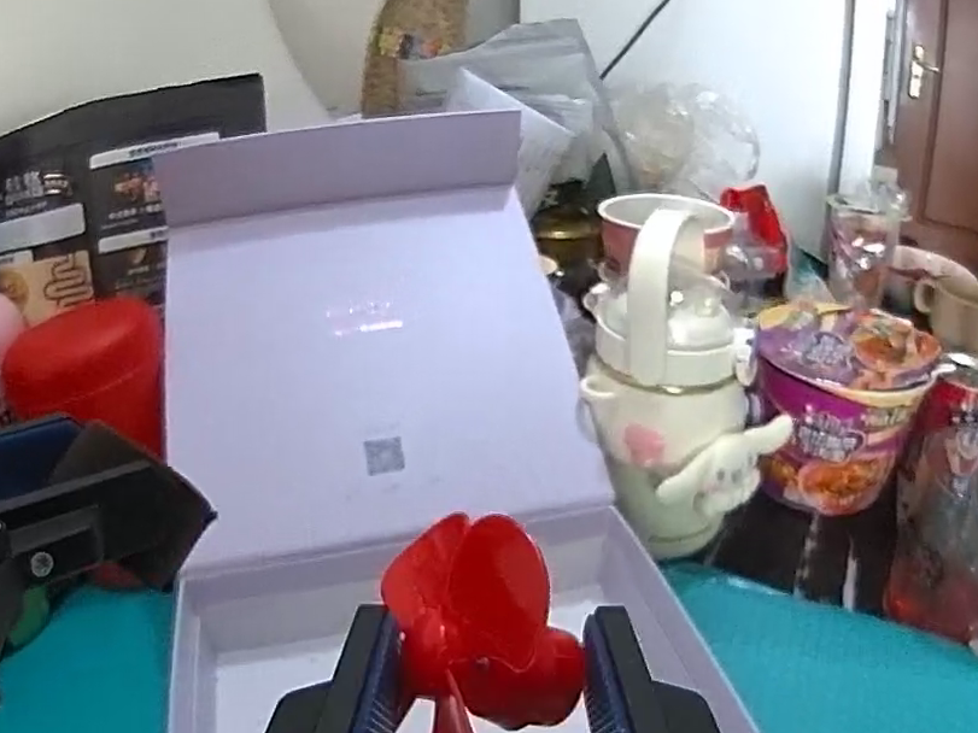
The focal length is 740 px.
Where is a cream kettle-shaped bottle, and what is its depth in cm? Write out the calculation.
Location: (665, 394)
Edges: (593, 420), (741, 352)
Apparent size = √((741 - 593)² + (420 - 352)²) = 163 px
True size ≈ 8.5 cm
Distance = focal length × true size / apparent size = 740 × 8.5 / 163 = 38.6 cm
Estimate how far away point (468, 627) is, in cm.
10.6
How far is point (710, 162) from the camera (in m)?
0.670
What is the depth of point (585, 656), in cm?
11.0
